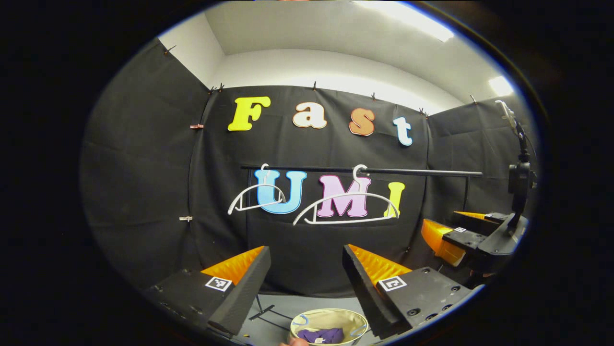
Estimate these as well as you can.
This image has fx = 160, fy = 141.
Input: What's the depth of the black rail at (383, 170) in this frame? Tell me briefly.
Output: That's 404 millimeters.
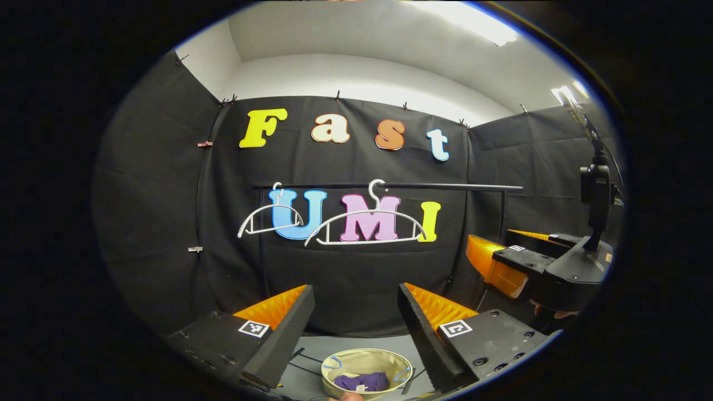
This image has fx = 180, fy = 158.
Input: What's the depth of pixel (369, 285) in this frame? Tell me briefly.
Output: That's 964 millimeters.
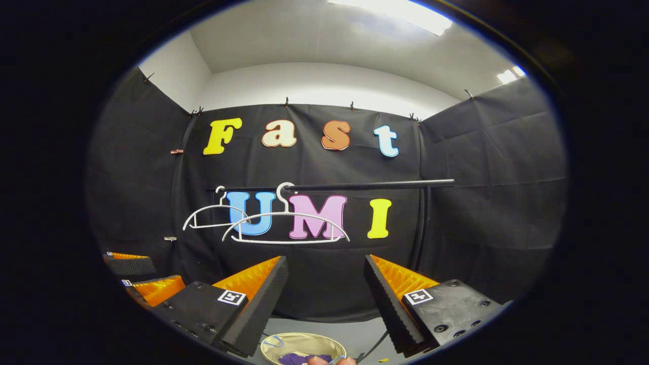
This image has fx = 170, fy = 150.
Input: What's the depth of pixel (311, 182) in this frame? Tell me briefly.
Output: That's 992 millimeters.
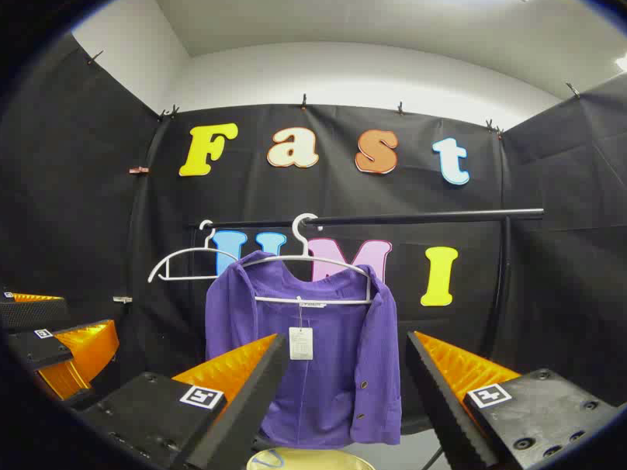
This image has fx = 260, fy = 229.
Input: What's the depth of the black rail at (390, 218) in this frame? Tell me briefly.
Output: That's 398 millimeters.
